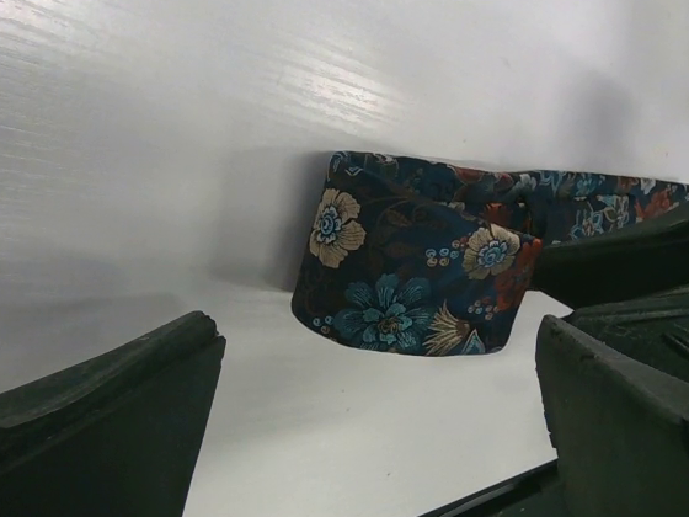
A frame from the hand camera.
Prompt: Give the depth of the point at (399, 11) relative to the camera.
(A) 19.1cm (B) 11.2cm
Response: (A) 19.1cm

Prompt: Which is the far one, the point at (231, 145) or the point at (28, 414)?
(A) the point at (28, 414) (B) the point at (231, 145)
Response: (B) the point at (231, 145)

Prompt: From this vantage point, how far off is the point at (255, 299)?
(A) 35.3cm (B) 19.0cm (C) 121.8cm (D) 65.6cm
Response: (B) 19.0cm

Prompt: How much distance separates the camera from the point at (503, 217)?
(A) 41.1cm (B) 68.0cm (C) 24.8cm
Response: (C) 24.8cm

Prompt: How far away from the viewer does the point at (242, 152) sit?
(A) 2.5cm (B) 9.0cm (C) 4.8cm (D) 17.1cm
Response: (D) 17.1cm

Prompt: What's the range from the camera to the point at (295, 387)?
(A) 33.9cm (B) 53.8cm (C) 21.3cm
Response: (C) 21.3cm

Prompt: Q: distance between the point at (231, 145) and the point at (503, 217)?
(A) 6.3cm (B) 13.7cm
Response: (B) 13.7cm

